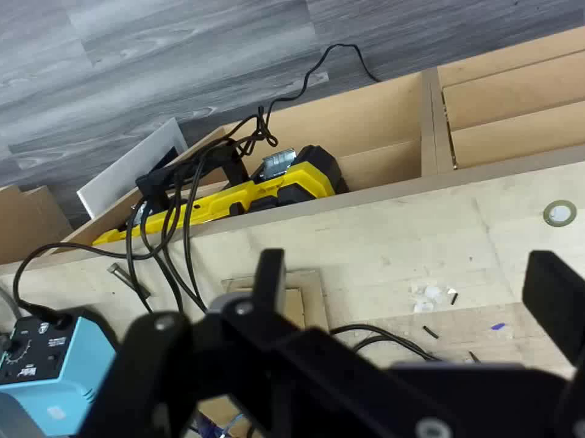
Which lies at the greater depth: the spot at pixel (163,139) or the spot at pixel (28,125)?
the spot at pixel (28,125)
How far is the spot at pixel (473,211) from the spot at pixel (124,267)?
39 centimeters
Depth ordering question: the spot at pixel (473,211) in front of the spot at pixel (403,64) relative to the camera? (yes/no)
yes
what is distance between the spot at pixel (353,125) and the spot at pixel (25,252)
119 centimeters
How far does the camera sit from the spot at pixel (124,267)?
53 centimeters
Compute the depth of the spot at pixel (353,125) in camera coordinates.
121 centimeters
